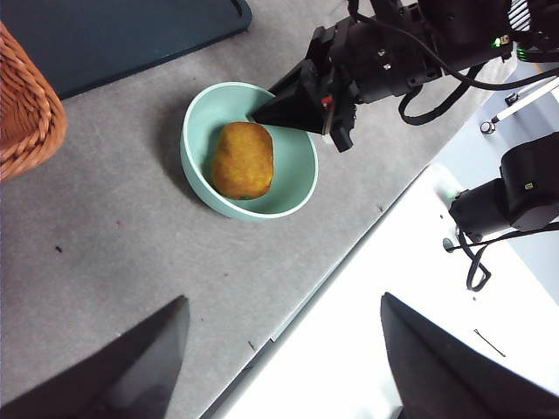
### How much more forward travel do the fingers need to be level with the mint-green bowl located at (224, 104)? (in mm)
About 252 mm, forward only.

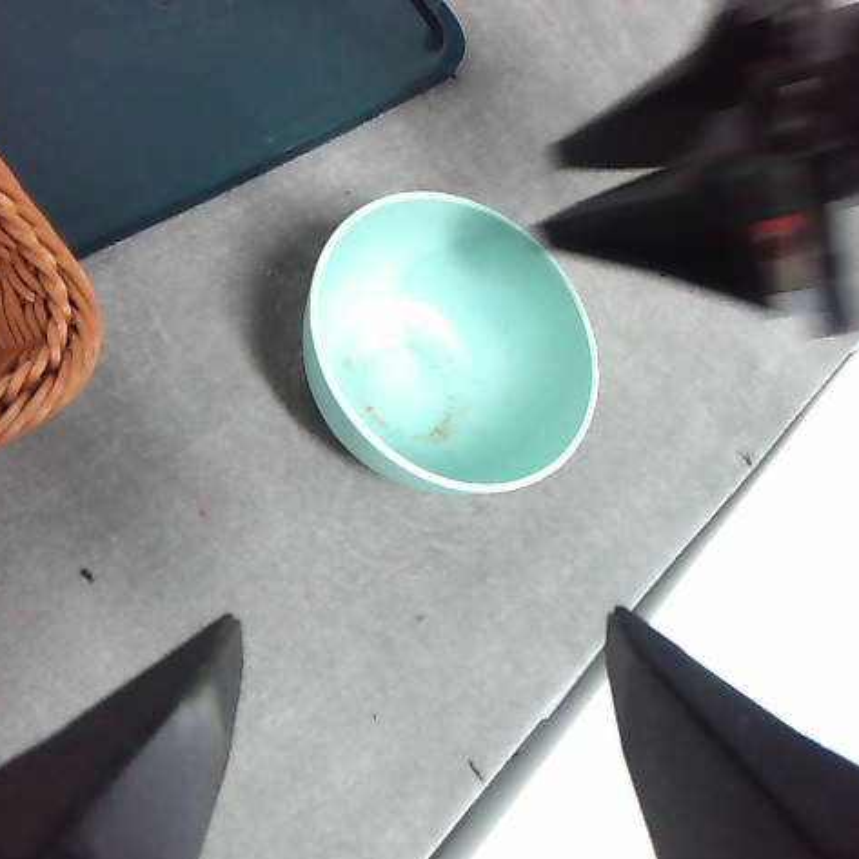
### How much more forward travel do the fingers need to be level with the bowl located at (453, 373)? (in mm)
About 249 mm, forward only.

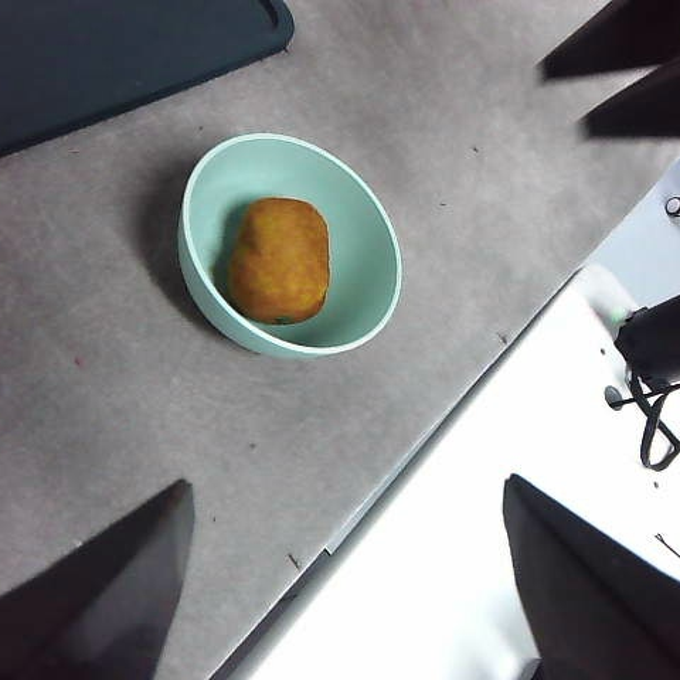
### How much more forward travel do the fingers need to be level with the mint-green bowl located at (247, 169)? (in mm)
About 256 mm, forward only.

